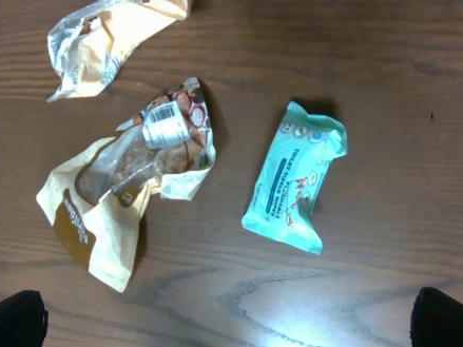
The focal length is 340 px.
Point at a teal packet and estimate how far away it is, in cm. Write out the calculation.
Pixel: (311, 137)
Edges: (279, 241), (326, 116)
Span in pixels = sqrt((326 - 279)**2 + (241 - 116)**2) = 134 px
Physical span ~ 11.3 cm
Depth = focal length * physical span / span in pixels = 340 * 11.3 / 134 = 28.7 cm
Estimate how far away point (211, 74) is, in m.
0.34
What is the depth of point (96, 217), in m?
0.31
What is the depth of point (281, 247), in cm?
33.3
